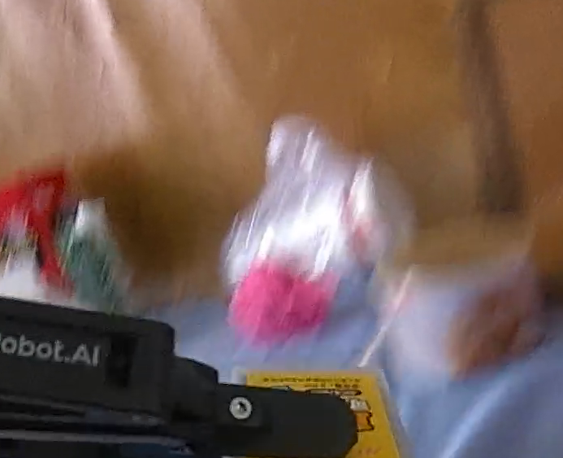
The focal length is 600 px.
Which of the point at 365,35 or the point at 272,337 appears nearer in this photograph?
the point at 272,337

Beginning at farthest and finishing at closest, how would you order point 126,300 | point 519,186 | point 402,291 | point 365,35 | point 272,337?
point 126,300 → point 365,35 → point 519,186 → point 272,337 → point 402,291

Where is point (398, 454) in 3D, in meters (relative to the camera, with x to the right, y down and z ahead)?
(0.024, 0.047, 0.119)

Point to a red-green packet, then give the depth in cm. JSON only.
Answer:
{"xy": [44, 240], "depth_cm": 55.8}

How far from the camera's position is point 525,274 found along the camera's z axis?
270 millimetres

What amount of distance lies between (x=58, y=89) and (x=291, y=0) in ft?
0.932

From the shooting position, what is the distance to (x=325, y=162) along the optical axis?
0.482 meters

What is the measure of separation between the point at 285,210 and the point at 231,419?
385 mm

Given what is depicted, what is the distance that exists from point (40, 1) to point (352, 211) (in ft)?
1.435

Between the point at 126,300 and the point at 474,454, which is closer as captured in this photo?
the point at 474,454

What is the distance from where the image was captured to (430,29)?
48.3cm

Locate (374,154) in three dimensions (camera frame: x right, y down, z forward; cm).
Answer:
(8.1, -6.7, 53.5)

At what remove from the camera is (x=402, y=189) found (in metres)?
0.529

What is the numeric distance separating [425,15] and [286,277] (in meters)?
0.259

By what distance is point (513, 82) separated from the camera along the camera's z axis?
1.436ft

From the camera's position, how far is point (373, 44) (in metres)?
0.506

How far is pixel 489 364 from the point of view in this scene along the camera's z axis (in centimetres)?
26.8

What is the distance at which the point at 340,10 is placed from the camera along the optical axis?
0.506 meters
